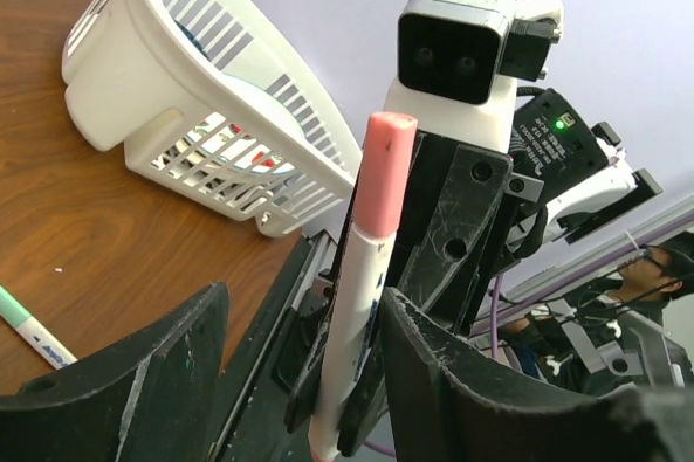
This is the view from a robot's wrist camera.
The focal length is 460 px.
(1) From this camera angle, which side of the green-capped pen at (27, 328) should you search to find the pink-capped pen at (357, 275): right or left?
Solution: right
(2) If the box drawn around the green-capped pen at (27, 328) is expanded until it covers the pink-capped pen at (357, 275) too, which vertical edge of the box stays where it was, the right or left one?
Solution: left
